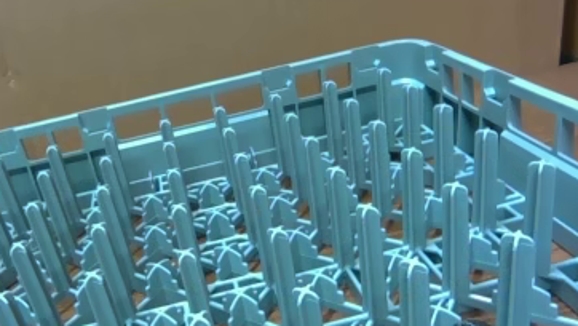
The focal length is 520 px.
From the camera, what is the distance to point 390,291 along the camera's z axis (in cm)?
35.7

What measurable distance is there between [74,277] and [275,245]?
21.0cm

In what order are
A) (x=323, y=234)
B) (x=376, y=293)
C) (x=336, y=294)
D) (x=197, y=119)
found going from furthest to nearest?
(x=197, y=119) → (x=323, y=234) → (x=336, y=294) → (x=376, y=293)

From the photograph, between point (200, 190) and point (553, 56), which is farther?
point (553, 56)

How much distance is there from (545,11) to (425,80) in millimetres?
246

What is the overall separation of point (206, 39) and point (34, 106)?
213 mm

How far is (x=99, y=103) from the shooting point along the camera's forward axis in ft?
1.89

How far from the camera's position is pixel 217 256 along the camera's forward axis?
39.8cm

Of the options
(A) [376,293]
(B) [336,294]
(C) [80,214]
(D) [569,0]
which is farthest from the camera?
(D) [569,0]

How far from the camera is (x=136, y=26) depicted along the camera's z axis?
55.2 cm

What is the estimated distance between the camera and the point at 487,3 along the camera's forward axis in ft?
2.14

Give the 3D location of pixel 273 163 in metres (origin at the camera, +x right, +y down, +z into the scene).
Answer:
(-0.017, 0.001, 0.540)

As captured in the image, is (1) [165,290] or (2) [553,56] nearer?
(1) [165,290]

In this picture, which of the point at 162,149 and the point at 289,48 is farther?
the point at 289,48

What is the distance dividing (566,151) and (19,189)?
1.527ft

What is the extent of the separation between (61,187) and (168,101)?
0.14 metres

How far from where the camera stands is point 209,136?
20.68 inches

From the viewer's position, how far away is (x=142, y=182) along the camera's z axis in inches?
20.42

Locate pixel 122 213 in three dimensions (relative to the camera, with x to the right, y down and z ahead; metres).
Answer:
(-0.158, 0.048, 0.475)

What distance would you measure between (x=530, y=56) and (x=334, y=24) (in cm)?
26.1

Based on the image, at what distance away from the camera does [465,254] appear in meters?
0.34

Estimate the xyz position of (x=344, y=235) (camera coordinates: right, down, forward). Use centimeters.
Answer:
(3.6, 5.0, 37.2)

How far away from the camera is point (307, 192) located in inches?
18.70
